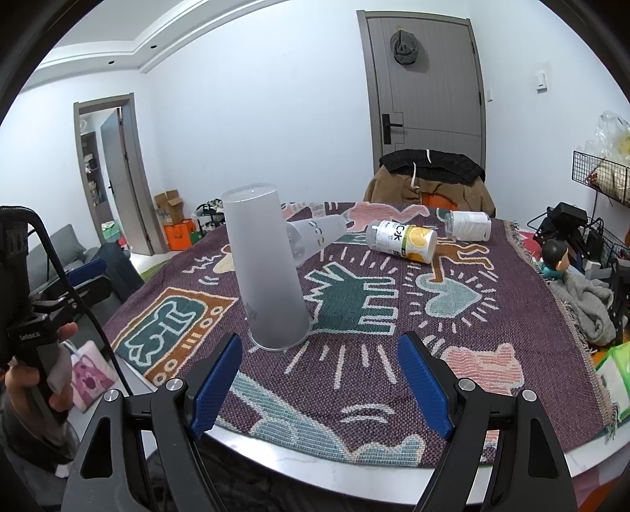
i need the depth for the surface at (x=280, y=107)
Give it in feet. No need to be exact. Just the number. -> 5
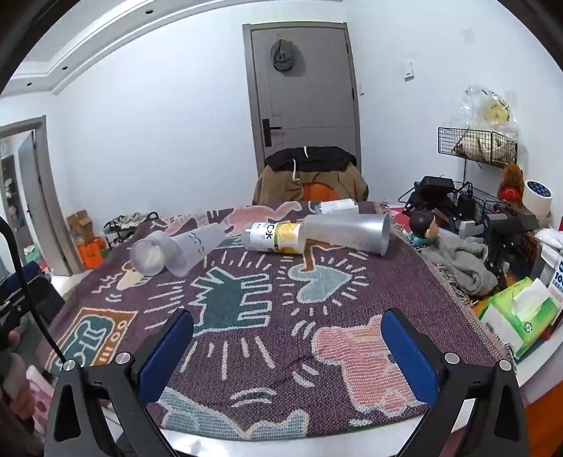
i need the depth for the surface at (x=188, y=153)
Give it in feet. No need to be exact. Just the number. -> 6
